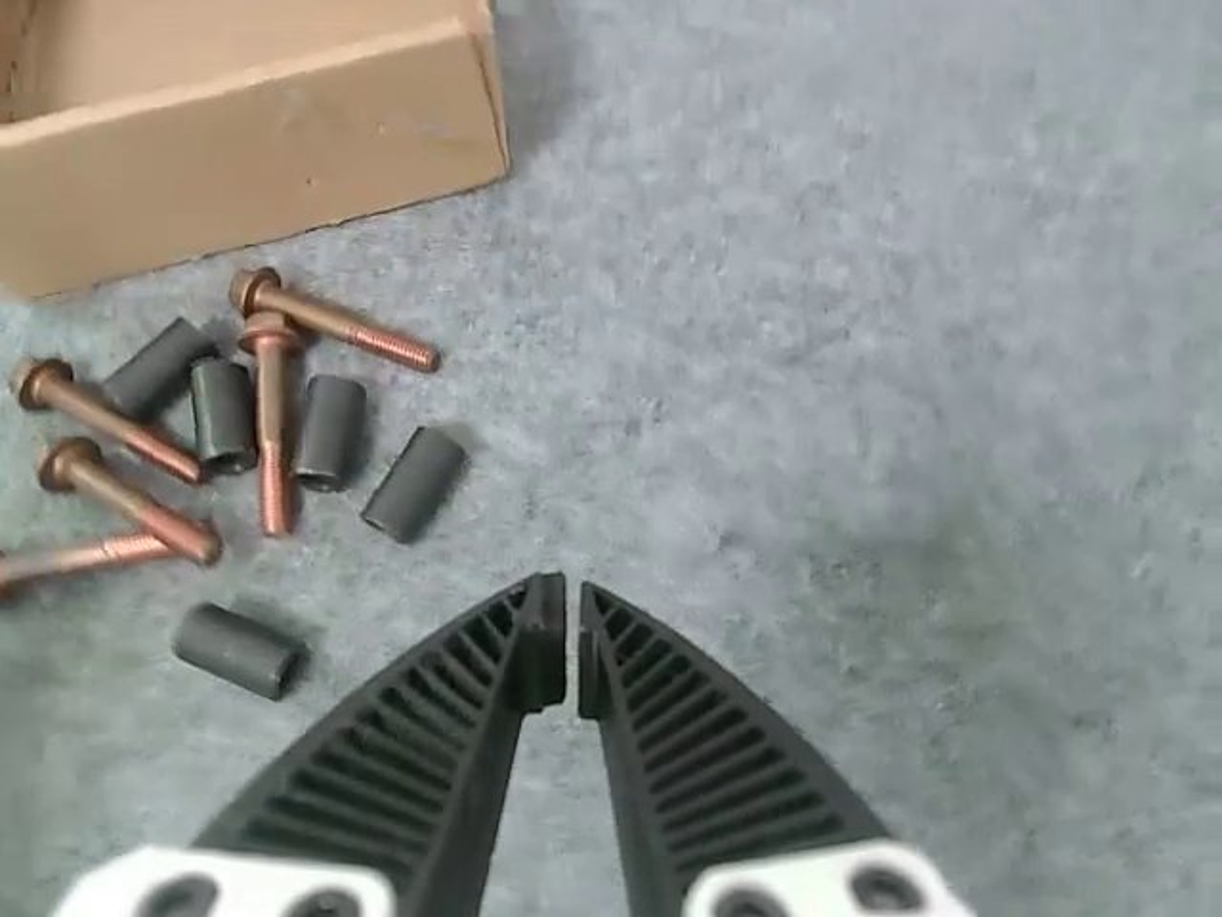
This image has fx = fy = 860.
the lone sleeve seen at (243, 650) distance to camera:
24 cm
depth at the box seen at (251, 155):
28 cm
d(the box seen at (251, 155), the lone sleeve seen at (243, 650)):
16 cm
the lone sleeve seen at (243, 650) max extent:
4 cm
